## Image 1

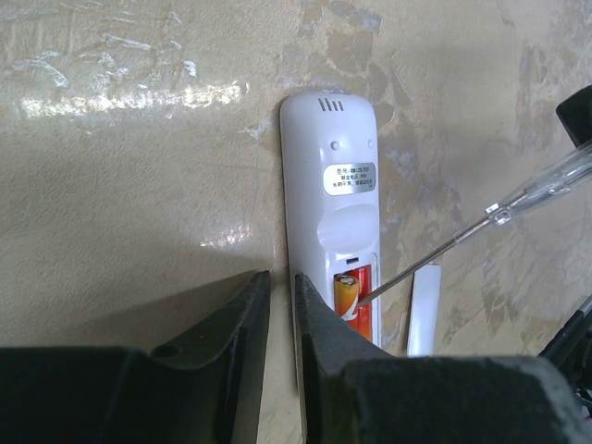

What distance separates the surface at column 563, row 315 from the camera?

~15.9 in

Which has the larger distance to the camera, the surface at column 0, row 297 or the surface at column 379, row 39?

The surface at column 379, row 39

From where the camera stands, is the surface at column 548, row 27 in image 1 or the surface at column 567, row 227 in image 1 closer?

The surface at column 548, row 27 in image 1

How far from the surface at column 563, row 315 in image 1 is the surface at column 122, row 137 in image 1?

~18.7 in

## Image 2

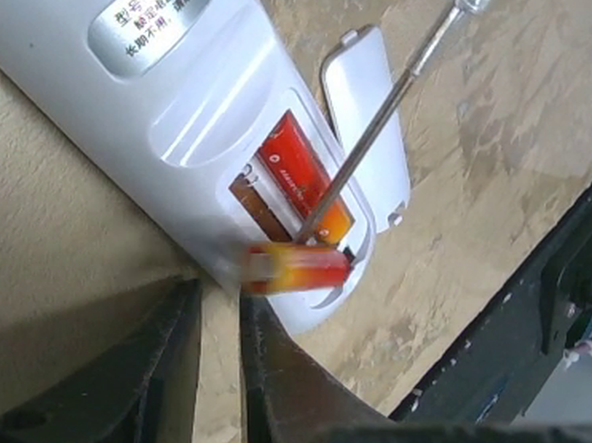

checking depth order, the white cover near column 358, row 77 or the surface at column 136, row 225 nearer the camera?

The surface at column 136, row 225

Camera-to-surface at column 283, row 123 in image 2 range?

~5.0 in

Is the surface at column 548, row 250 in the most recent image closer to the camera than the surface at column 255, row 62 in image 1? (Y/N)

N

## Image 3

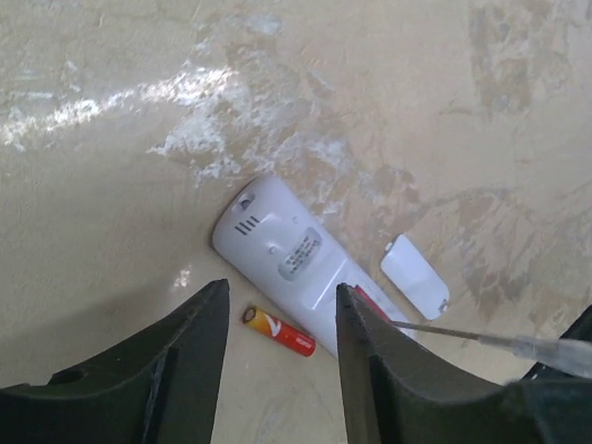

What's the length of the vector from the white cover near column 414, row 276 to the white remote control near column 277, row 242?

~4.6 in

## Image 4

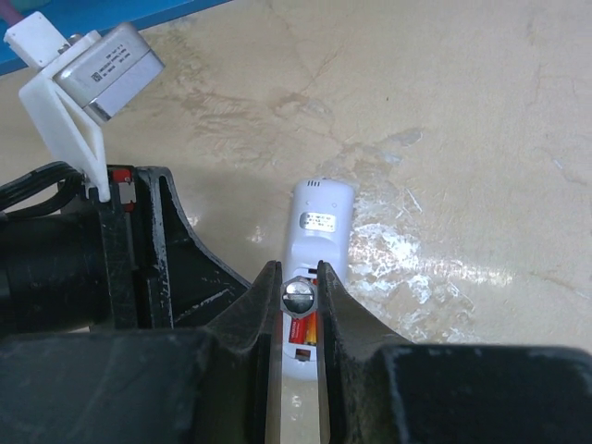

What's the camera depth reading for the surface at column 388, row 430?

~1.4 in

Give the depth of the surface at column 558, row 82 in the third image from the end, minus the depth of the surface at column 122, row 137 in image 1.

7.6 in

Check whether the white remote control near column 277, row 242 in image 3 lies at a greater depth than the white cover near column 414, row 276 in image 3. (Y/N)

N

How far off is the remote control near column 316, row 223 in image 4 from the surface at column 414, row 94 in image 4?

~5.4 in

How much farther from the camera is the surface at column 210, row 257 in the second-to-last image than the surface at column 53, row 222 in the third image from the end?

3.5 in

